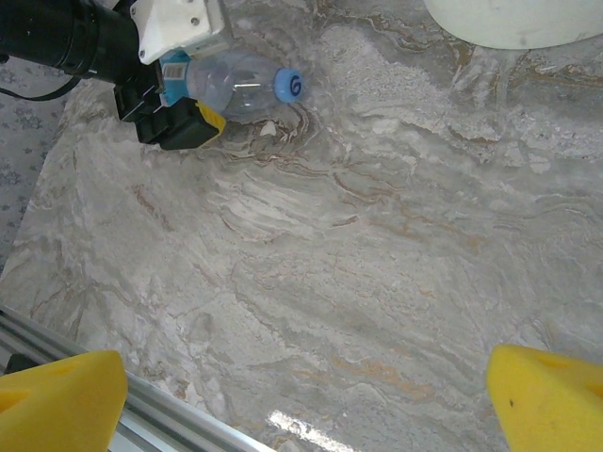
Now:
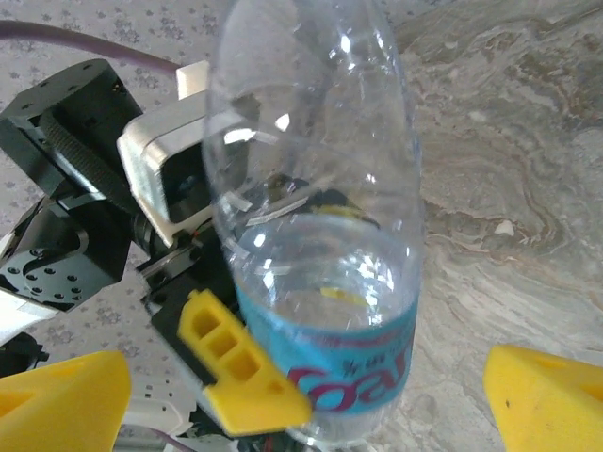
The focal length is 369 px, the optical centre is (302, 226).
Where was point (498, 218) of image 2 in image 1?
[263, 121]
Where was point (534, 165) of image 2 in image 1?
[291, 64]
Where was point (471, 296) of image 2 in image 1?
[241, 202]
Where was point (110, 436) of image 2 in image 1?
on the gripper
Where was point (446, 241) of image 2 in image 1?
[218, 153]
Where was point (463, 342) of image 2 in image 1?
[234, 250]
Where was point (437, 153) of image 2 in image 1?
hidden
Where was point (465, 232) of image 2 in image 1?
[235, 140]
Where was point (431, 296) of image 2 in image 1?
[206, 211]
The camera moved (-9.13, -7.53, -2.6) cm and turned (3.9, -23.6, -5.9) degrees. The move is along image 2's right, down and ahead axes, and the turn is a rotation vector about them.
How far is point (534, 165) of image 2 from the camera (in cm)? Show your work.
In image 1: (291, 64)
Lens distortion: small
With the camera's turn undone = (291, 64) rotated by (-3.9, 23.6, 5.9) degrees = (465, 89)
Shift in y = 89 - 165 = -76 px
Pixels from centre = 89 - 226 = -137 px
Depth = (focal length * move down - pixels from centre * move ahead) / shift = (369 * (-7.53) - (-137) * (-2.6)) / (-76) = (-2778.57 - 356.2) / (-76) = -3134.77 / (-76) = 41.2 cm
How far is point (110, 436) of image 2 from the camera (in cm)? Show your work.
In image 1: it moves with the camera, so can't triangulate
Estimated depth ~ 8.6 cm
